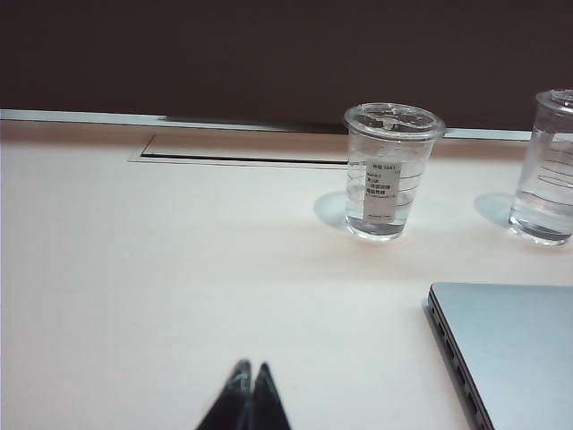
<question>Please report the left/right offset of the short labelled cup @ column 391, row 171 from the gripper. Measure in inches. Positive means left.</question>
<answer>-4.0</answer>
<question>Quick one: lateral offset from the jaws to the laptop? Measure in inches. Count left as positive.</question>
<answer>-6.4</answer>
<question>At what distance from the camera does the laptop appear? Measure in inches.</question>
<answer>11.3</answer>
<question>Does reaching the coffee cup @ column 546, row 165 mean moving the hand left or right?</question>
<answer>right</answer>
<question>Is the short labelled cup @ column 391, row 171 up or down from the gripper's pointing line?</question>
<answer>down</answer>
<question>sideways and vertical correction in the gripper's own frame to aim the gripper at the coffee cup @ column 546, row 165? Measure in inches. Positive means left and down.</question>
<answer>(-10.4, 3.1)</answer>
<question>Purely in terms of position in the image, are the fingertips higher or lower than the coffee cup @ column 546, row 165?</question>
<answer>lower</answer>
